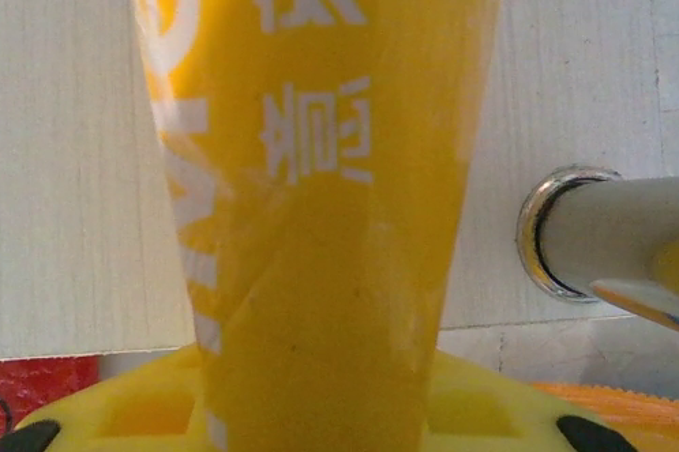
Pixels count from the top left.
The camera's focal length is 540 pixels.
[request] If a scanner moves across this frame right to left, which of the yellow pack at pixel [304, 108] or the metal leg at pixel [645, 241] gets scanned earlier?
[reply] the metal leg
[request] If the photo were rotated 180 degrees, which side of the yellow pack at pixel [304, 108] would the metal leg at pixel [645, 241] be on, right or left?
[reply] left
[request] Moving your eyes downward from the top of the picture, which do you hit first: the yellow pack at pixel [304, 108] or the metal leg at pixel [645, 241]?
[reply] the yellow pack
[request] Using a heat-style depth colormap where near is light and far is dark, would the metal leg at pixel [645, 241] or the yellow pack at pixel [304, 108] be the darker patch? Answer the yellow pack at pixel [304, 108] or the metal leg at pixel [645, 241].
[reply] the metal leg
